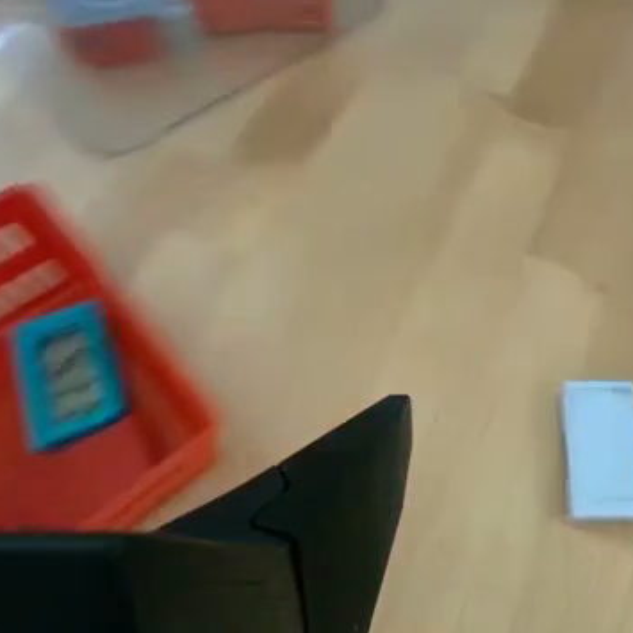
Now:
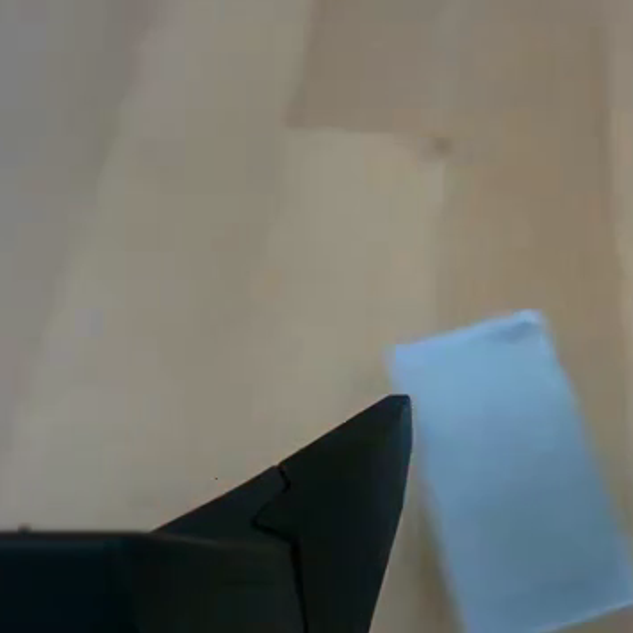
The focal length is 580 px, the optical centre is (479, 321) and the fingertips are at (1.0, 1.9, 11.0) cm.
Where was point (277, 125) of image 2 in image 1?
[519, 254]
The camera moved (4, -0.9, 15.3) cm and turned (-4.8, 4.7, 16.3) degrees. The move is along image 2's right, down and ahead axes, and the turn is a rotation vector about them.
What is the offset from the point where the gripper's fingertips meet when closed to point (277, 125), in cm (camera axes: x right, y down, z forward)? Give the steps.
In image 1: (519, 254)
Lens distortion: small
Corrected for the turn = (519, 254) rotated by (4.8, -4.7, -16.3) degrees = (445, 203)
Disparity in x = 445 - 277 = 168 px
Pixels from centre = 445 - 479 = -34 px
Depth = (focal length * move right - pixels from centre * move ahead) / disparity = (580 * 4 - (-34) * 15.3) / 168 = (2320 - (-520.2)) / 168 = 2840.2 / 168 = 16.9 cm
Right of the camera = (x - centre x) * depth / focal length = (277 - 479) * 16.9 / 580 = -5.9 cm
Down from the camera = (y - centre y) * depth / focal length = (125 - 321) * 16.9 / 580 = -5.7 cm
Offset = (right, down, depth) - fingertips = (-5.9, -5.7, 16.9) - (1.0, 1.9, 11.0) = (-6.9, -7.6, 5.9) cm
Is that point where the fingertips would close? no
